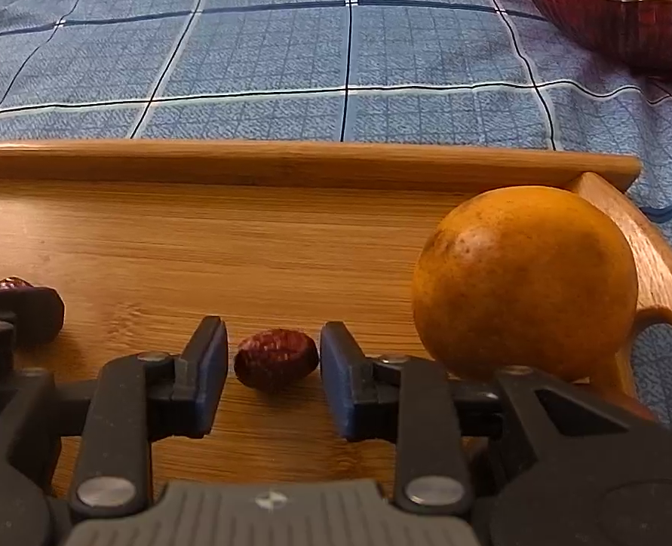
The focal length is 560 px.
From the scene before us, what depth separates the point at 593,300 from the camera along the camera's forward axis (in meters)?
0.133

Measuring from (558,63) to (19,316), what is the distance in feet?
1.038

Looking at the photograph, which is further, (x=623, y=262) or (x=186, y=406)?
(x=623, y=262)

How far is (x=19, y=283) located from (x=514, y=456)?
0.193m

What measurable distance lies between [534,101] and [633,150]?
2.47 inches

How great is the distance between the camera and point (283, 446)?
0.168m

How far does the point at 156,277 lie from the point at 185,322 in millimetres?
25

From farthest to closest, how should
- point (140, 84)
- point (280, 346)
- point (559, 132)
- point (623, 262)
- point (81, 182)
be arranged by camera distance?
point (140, 84), point (559, 132), point (81, 182), point (280, 346), point (623, 262)

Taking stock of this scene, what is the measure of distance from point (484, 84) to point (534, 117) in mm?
36

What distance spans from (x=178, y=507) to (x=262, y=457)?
0.113 meters

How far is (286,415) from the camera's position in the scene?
0.571 ft

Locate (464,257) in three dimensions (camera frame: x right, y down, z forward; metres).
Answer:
(0.033, -0.003, 0.141)

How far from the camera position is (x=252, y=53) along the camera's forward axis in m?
0.318

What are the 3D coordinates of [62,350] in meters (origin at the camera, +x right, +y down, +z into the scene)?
(-0.098, 0.031, 0.187)

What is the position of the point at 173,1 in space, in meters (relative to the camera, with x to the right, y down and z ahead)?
(-0.118, -0.198, 0.366)

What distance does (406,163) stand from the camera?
22.5 centimetres

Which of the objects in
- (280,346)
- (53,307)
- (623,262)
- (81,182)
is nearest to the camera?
(623,262)

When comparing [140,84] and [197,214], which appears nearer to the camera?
[197,214]

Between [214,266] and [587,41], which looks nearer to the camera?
[214,266]

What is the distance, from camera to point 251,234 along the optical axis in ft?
0.724

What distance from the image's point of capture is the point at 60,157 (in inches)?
9.15

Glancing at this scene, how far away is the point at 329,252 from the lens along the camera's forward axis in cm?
21.5

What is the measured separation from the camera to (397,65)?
30.4 cm
